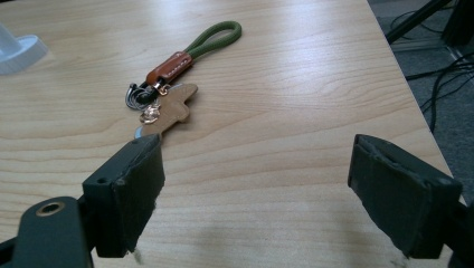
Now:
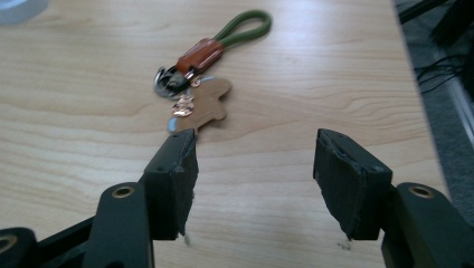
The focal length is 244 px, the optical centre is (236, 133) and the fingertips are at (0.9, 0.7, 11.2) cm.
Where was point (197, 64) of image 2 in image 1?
[165, 75]
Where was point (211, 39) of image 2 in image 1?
[182, 52]
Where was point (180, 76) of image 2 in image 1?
[150, 88]
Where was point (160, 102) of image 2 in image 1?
[131, 114]
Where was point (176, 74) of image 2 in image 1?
[147, 87]
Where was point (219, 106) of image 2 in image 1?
[184, 109]
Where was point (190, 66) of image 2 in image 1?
[158, 78]
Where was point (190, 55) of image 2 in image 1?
[159, 68]
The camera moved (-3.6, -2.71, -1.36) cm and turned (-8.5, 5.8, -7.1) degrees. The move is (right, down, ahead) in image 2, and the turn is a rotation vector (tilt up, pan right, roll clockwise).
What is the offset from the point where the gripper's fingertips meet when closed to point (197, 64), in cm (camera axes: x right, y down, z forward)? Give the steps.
In image 1: (165, 75)
Lens distortion: small
Without the rotation = (165, 75) rotated by (8.5, -5.8, 7.1) degrees = (144, 21)
Disparity in x = 144 - 197 = -53 px
Pixels from centre = 144 - 236 = -92 px
Depth = (focal length × move right - pixels from centre × move ahead) / disparity = (244 × (-3.6) - (-92) × (-1.36)) / (-53) = (-878.4 - 125.12) / (-53) = -1003.52 / (-53) = 18.9 cm
Right of the camera = (x - centre x) × depth / focal length = (197 - 236) × 18.9 / 244 = -3.0 cm
Down from the camera = (y - centre y) × depth / focal length = (64 - 133) × 18.9 / 244 = -5.3 cm
From the fingertips = (right, down, depth) - fingertips = (-3.0, -5.3, 18.9) - (0.9, 0.7, 11.2) = (-3.9, -6.0, 7.7) cm
Between the fingers? no
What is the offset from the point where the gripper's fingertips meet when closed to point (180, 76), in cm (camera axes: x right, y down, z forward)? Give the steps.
In image 1: (150, 88)
Lens distortion: small
Without the rotation = (150, 88) rotated by (8.5, -5.8, 7.1) degrees = (126, 33)
Disparity in x = 126 - 180 = -54 px
Pixels from centre = 126 - 236 = -110 px
Depth = (focal length × move right - pixels from centre × move ahead) / disparity = (244 × (-3.6) - (-110) × (-1.36)) / (-54) = (-878.4 - 149.6) / (-54) = -1028 / (-54) = 19.0 cm
Right of the camera = (x - centre x) × depth / focal length = (180 - 236) × 19.0 / 244 = -4.4 cm
Down from the camera = (y - centre y) × depth / focal length = (76 - 133) × 19.0 / 244 = -4.4 cm
From the fingertips = (right, down, depth) - fingertips = (-4.4, -4.4, 19.0) - (0.9, 0.7, 11.2) = (-5.3, -5.1, 7.8) cm
Between the fingers? no
